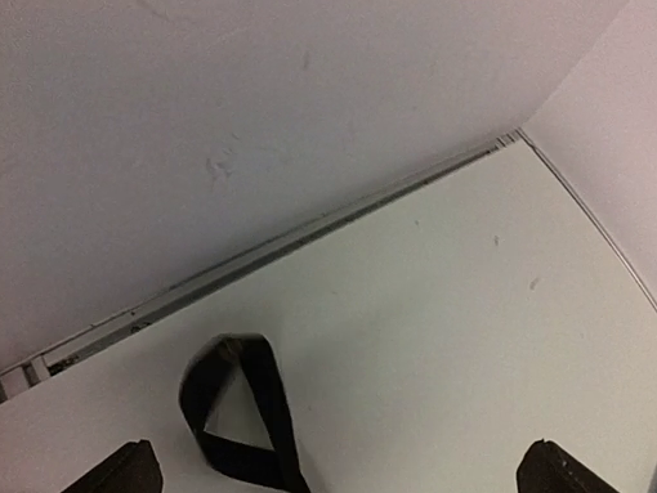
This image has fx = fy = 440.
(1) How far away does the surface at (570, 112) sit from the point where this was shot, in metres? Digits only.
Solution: 0.532
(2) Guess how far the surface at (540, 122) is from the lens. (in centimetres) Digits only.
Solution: 57.7
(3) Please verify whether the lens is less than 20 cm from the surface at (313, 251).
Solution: No.
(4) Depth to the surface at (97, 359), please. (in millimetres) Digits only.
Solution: 268
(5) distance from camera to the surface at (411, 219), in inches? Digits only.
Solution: 16.6
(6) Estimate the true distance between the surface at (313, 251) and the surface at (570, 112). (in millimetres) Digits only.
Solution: 433
